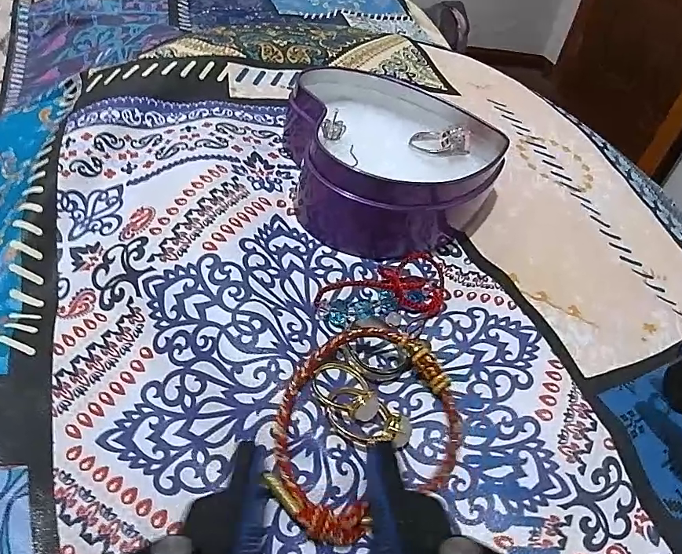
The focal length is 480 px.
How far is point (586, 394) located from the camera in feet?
0.452

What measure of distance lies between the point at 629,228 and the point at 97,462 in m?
0.282

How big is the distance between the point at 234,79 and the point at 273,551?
0.744ft

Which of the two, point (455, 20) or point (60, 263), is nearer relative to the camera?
point (60, 263)

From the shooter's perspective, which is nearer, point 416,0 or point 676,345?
point 676,345

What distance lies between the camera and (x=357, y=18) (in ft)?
1.892

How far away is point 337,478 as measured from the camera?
11.2 cm

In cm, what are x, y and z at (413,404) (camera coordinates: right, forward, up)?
(2.1, 13.5, -3.6)

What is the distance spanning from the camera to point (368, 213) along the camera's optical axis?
0.165 meters

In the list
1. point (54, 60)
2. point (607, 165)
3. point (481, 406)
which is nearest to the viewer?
point (481, 406)

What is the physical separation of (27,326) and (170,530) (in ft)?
0.277

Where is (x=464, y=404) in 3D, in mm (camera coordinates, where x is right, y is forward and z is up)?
(37, 137, -37)

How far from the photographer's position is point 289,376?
5.20 inches

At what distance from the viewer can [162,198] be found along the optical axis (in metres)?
0.175

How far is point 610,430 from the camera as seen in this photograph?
5.03 inches

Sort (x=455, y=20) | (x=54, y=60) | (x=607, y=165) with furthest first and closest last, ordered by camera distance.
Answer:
(x=455, y=20), (x=54, y=60), (x=607, y=165)

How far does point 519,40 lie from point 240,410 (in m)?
2.253

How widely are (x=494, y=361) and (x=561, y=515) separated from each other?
0.177 feet

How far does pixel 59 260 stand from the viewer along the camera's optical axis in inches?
6.26

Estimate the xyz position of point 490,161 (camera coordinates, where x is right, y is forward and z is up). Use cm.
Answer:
(6.3, 19.6, 5.0)

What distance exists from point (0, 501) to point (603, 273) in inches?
9.72

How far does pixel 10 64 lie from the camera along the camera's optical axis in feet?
1.289

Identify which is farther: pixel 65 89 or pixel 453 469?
pixel 65 89
